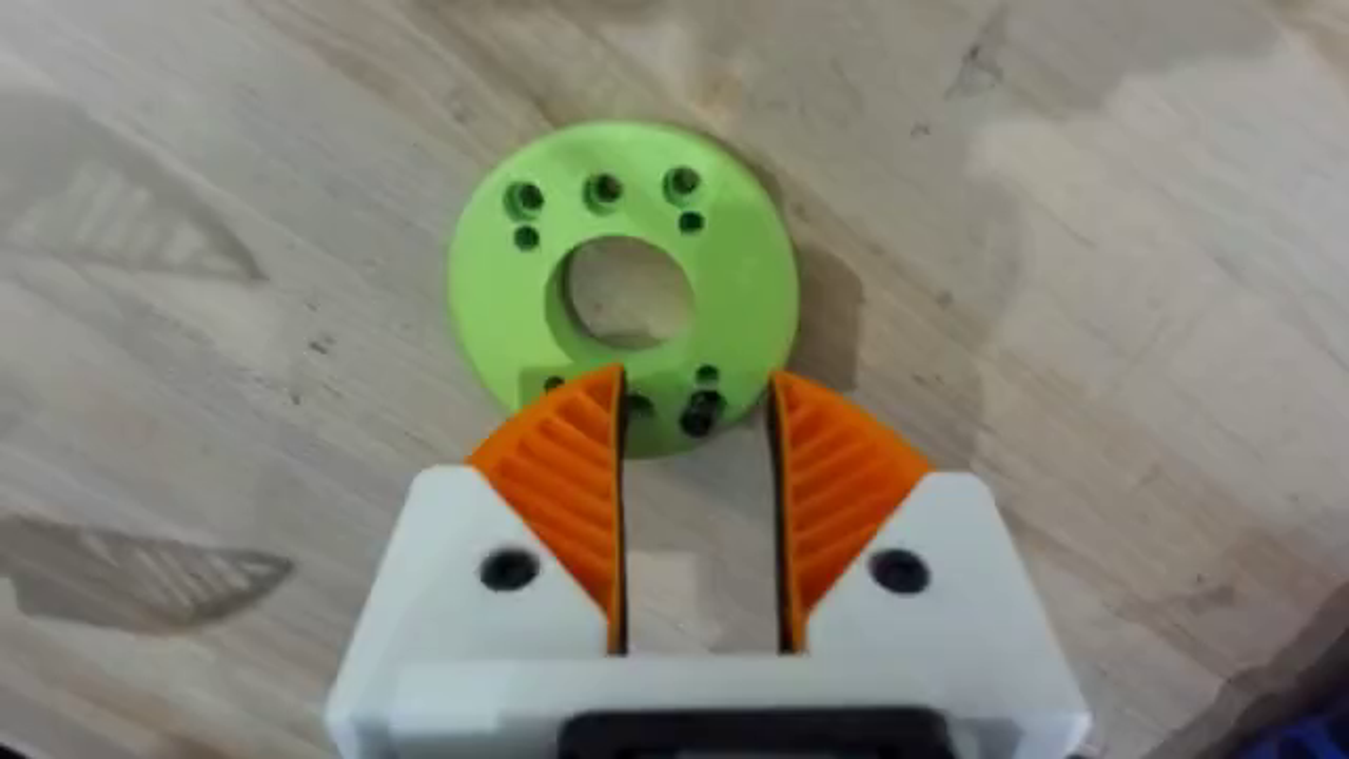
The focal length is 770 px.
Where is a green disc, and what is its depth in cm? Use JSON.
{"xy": [616, 178], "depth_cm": 19.0}
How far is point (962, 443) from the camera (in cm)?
22.1
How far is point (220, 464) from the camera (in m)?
0.243
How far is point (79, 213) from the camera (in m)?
0.213
